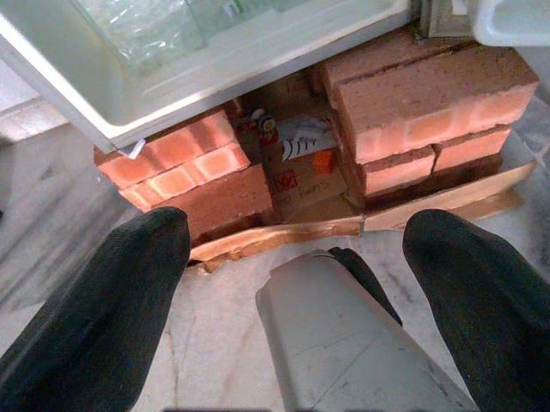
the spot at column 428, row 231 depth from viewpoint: 89 mm
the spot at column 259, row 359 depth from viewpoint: 489 mm
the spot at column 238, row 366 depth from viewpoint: 493 mm
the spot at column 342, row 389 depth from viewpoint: 121 mm
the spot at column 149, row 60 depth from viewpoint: 452 mm
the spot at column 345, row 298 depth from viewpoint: 171 mm
